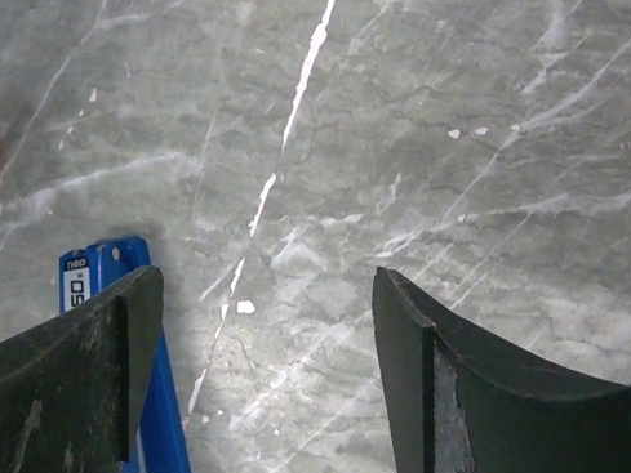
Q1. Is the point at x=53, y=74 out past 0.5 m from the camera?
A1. no

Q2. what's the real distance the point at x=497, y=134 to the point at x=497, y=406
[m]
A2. 0.19 m

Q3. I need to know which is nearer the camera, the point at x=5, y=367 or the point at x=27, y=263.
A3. the point at x=5, y=367

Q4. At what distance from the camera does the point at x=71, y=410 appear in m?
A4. 0.09 m

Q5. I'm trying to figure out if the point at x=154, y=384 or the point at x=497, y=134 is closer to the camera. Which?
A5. the point at x=497, y=134

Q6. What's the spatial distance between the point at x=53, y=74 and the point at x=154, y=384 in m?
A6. 0.16 m

